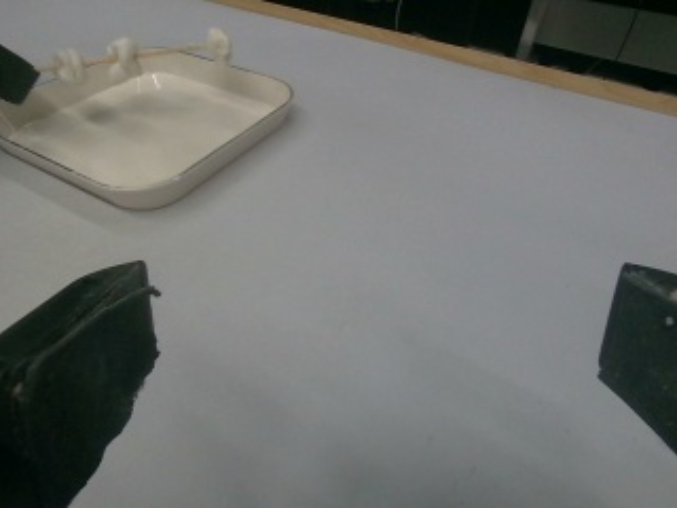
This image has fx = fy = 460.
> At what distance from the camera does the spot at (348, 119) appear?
Around 31.8 centimeters.
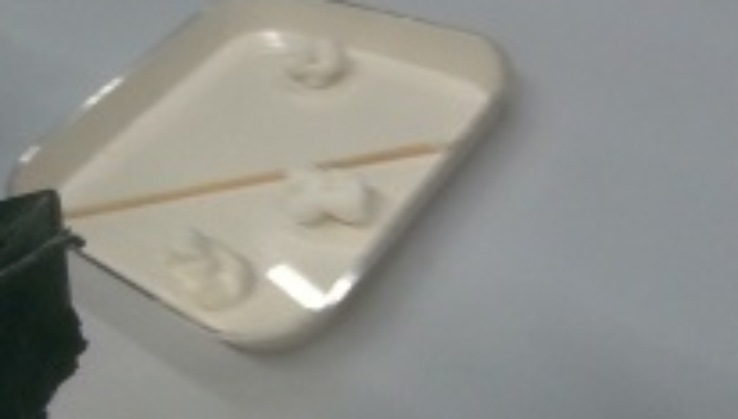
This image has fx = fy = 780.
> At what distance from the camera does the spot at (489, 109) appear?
Around 26.4 centimeters.
